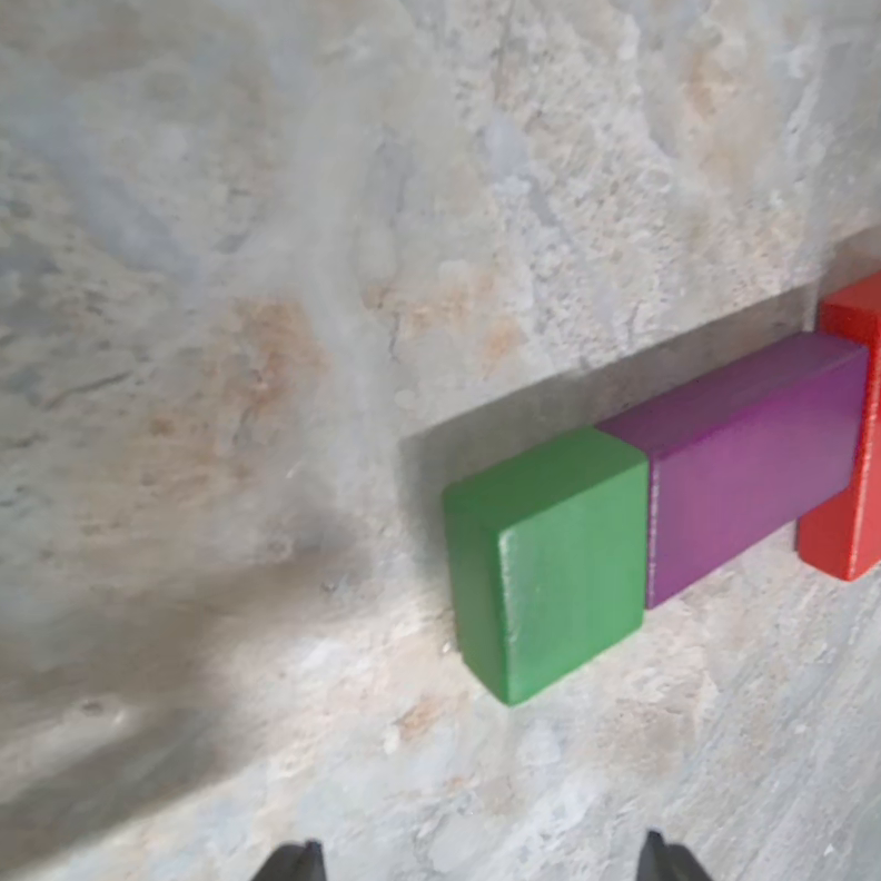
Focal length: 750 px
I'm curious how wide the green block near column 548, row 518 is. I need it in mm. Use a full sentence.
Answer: The breadth of the green block near column 548, row 518 is about 30 millimeters.
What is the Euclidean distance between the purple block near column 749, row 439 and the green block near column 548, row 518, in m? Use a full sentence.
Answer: The distance of the purple block near column 749, row 439 from the green block near column 548, row 518 is about 0.043 meters.
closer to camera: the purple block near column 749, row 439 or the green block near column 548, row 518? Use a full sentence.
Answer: From the camera's viewpoint, the closer of the purple block near column 749, row 439 and the green block near column 548, row 518 is the green block.
